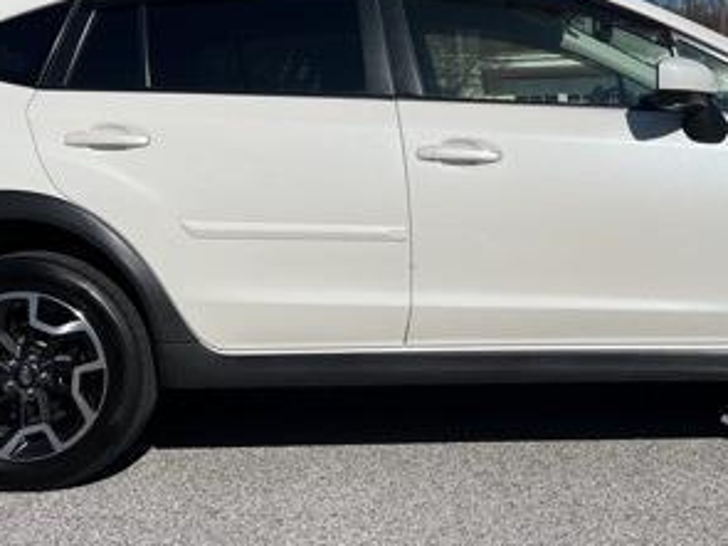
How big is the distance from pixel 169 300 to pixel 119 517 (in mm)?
702

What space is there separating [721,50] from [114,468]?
8.38 ft

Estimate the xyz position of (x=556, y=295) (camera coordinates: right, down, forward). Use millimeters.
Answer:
(646, 75, 4033)

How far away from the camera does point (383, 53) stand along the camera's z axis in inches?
162

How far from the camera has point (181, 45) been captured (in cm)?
419

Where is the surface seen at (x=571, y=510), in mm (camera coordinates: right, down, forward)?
(659, 748, 3854)

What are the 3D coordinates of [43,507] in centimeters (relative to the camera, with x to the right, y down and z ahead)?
(-103, 75, 415)

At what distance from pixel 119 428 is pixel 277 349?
584 millimetres

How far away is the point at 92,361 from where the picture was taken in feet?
13.8

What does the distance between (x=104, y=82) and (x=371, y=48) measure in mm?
907

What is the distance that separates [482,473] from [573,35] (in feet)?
5.10

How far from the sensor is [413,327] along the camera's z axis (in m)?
4.10

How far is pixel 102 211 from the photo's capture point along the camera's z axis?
4.10 meters

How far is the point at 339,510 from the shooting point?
13.0 ft

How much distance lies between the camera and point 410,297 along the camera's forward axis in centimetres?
407

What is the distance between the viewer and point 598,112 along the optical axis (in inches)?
158

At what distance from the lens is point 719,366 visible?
13.2 ft

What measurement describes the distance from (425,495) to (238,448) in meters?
0.90
